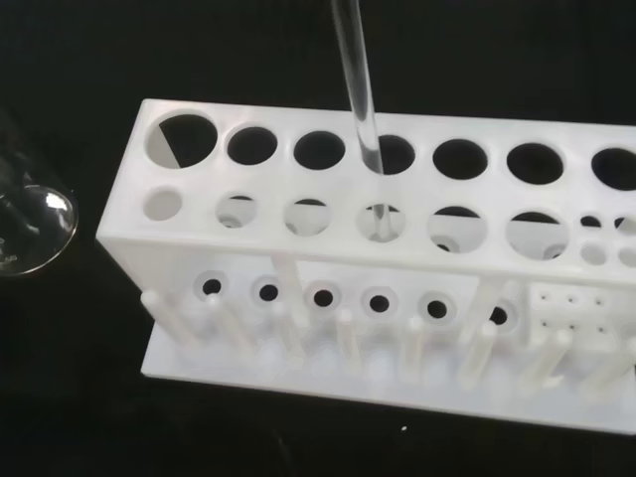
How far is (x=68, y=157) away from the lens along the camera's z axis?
367 millimetres

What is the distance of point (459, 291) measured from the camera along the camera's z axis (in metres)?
0.301

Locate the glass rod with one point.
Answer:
(360,100)

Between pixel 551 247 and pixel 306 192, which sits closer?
pixel 306 192

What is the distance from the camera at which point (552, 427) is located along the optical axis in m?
0.275

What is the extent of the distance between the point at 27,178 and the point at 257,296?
126 mm

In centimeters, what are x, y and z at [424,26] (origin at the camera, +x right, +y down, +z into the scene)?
(6.8, -13.9, 39.8)

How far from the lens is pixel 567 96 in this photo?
362mm

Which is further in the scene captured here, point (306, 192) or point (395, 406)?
point (395, 406)

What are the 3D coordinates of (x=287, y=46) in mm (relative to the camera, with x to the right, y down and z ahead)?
(-22, -127, 399)

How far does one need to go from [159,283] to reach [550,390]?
18.3 cm

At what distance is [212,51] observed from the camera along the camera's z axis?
40.1 centimetres

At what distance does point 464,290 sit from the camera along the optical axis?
30.2 centimetres

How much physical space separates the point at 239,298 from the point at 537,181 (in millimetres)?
175

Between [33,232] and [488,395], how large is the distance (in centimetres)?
23.8

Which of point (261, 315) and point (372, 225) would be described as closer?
point (372, 225)

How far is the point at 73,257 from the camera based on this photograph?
334mm

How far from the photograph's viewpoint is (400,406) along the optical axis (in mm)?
284
